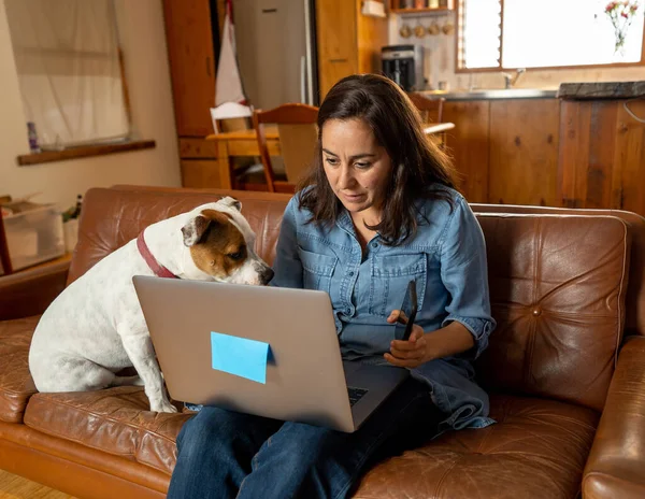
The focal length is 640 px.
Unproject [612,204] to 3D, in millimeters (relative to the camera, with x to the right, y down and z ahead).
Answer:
(1579, -243, 3469)

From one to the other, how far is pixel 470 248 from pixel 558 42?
172 inches

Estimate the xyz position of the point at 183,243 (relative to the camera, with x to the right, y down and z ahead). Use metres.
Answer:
(-0.36, -0.02, 1.63)

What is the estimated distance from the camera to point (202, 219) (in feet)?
5.08

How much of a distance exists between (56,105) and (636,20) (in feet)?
14.6

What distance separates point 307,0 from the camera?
16.9 ft

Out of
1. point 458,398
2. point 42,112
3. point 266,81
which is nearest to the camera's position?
point 458,398

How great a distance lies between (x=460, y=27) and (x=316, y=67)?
1.27 meters

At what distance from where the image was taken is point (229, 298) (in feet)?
3.67

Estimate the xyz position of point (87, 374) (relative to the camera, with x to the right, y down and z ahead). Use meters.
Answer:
(-0.65, 0.34, 1.75)

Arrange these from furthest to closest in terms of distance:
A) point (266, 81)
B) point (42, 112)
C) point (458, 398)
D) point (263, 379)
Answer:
point (266, 81) → point (42, 112) → point (458, 398) → point (263, 379)

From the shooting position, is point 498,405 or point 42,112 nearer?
point 498,405

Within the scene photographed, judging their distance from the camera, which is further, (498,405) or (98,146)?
(98,146)

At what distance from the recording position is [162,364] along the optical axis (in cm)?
134

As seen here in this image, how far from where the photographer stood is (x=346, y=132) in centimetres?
136

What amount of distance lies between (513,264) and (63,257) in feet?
12.5

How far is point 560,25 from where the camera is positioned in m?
5.09

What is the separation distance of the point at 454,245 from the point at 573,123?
231 cm

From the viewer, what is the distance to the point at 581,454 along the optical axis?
1313 millimetres

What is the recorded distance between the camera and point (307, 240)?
5.22 ft

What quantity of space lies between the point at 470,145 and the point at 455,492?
3886 mm

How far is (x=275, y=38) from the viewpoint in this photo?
18.0 feet

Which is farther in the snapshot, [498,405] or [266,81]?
[266,81]
